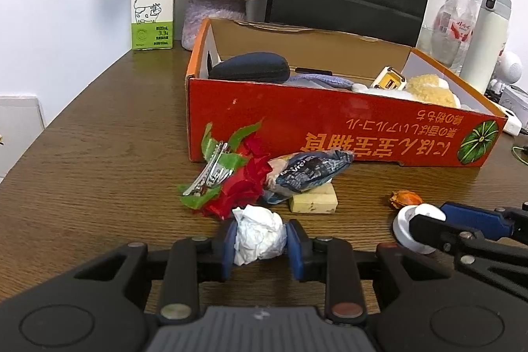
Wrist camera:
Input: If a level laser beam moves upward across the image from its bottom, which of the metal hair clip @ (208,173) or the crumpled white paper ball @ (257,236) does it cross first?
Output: the crumpled white paper ball
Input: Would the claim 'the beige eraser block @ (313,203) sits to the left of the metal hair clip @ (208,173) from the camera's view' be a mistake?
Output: yes
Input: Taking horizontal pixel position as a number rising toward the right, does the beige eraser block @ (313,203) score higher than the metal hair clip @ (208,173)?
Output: yes
